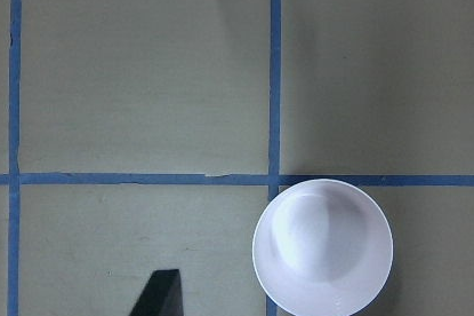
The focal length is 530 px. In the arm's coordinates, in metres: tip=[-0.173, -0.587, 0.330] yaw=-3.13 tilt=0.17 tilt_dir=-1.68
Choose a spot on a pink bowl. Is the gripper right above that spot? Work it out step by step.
Pink bowl: at (322, 249)
Where the gripper would land: (308, 169)
Error right in the image ~ 0.012 m
Error up in the image ~ -0.073 m
Image right, in the arm's axes = (cos(yaw), sin(yaw)) = (cos(-3.13), sin(-3.13)) = (-1.000, -0.012)
Image up, in the arm's axes = (-sin(yaw), cos(yaw)) = (0.012, -1.000)
Move = error right * image right + error up * image up = 0.012 * (-1.000, -0.012) + (-0.073) * (0.012, -1.000) = (-0.013, 0.073) m
New position = tip + move = (-0.173, -0.587) + (-0.013, 0.073) = (-0.186, -0.514) m
Distance to move = sqrt((-0.013)**2 + 0.073**2) = 0.074 m
Lined up (within 0.02 m)? 0.074 >= 0.02, so no
